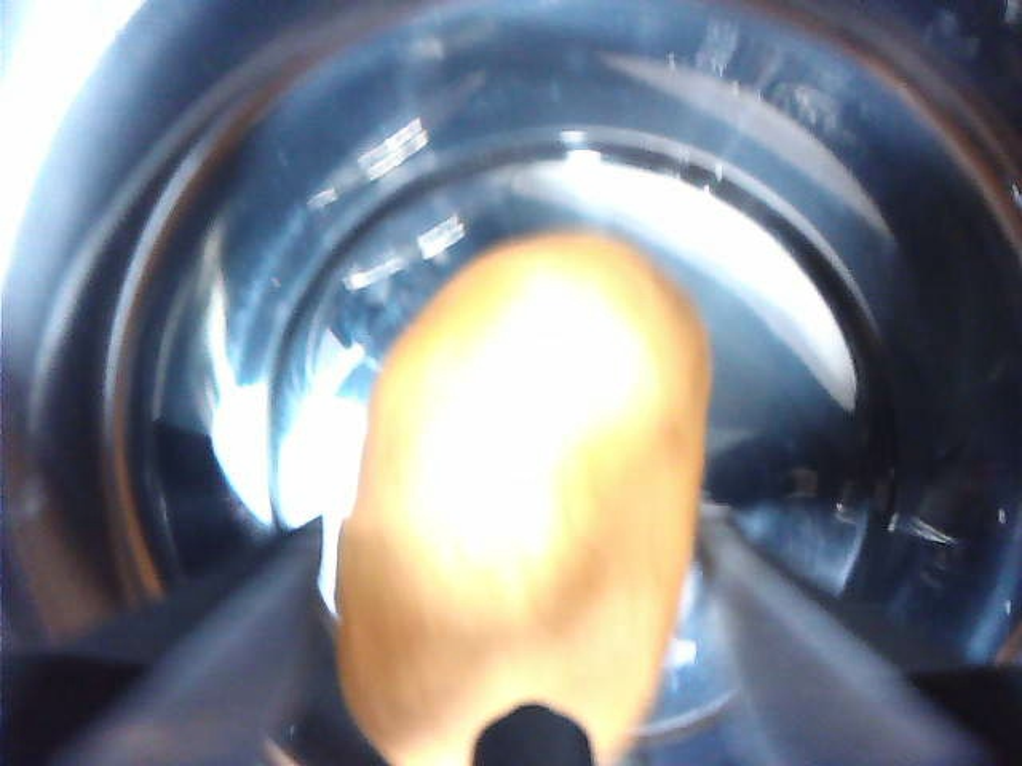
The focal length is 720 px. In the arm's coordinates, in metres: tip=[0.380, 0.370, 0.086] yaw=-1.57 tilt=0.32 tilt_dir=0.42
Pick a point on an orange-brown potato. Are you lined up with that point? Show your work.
Orange-brown potato: pixel (516, 541)
Where the gripper would land: (523, 519)
Offset right in the picture ≈ 0.003 m
Offset up in the picture ≈ 0.006 m (measured parallel to the ground, though from here the point appears below the landing spot)
Picture right, in the arm's axes = (cos(yaw), sin(yaw)) = (cos(-1.57), sin(-1.57)) = (0.001, -1.000)
Picture up, in the arm's axes = (-sin(yaw), cos(yaw)) = (1.000, 0.001)
Move = offset right × picture right + offset up × picture up = 0.003 × (0.001, -1.000) + 0.006 × (1.000, 0.001) = (0.006, -0.003) m
Goal = tip + move = (0.380, 0.370) + (0.006, -0.003) = (0.386, 0.367) m
Distance to move = √(0.006² + (-0.003)²) = 0.007 m
Lined up (within 0.02 m)? 0.007 < 0.02, so yes
